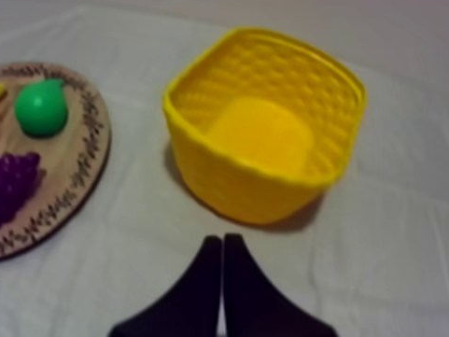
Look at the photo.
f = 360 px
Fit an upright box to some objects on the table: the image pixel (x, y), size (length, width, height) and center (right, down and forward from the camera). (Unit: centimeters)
1. yellow plastic basket: [263, 122]; [22.0, 18.5, 10.7]; [4.6, -5.0, 40.0] cm

